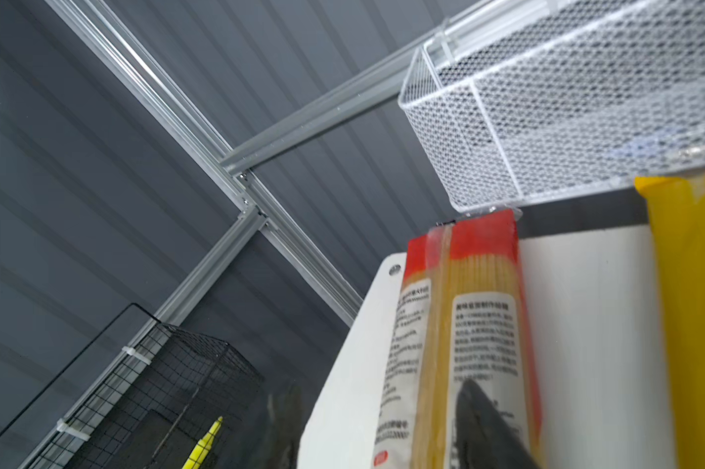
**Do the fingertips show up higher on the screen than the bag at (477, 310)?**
no

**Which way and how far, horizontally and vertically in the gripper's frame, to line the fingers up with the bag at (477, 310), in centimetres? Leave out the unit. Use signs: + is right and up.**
(5.4, -3.9)

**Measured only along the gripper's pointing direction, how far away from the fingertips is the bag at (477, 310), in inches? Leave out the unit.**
2.9

